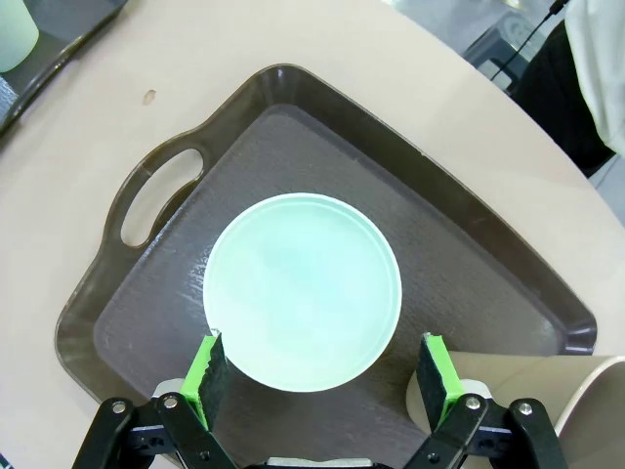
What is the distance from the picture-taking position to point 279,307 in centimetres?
21.1

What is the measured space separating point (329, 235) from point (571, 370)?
0.15 metres

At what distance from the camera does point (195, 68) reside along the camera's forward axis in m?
0.27

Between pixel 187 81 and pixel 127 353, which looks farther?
pixel 187 81

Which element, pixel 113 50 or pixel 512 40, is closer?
pixel 113 50

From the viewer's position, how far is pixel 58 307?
22.1 centimetres

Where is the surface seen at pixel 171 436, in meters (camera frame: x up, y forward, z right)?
(-0.050, 0.078, -0.038)

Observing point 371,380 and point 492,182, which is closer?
point 371,380

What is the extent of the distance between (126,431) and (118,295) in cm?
17.4

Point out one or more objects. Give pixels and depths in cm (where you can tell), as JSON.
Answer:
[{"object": "bowl", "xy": [304, 291], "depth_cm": 21.5}, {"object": "tan cup", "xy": [547, 401]}, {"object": "mat", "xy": [469, 264], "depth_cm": 26.4}]

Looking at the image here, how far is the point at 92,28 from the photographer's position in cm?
24.1

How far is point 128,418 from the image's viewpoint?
0.08m

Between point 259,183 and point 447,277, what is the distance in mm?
159

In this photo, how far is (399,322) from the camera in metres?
0.25

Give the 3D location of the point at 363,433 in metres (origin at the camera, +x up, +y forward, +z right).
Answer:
(-0.141, 0.235, 0.034)

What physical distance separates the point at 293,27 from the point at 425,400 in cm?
31.1

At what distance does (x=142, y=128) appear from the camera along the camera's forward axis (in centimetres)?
25.1

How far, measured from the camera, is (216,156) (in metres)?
0.25
